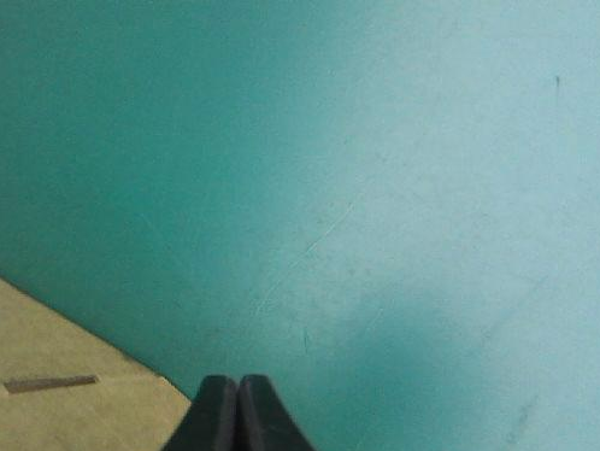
After a 37 cm push forward along its pointing axis, is the end effector still shy of the teal-green cover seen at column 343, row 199? Answer yes or no.

no

Across and up/down, how far is the teal-green cover from where the TCP is pointing? Answer in cm. Digits only. Use signs: + is right and down.

5.2, -0.2

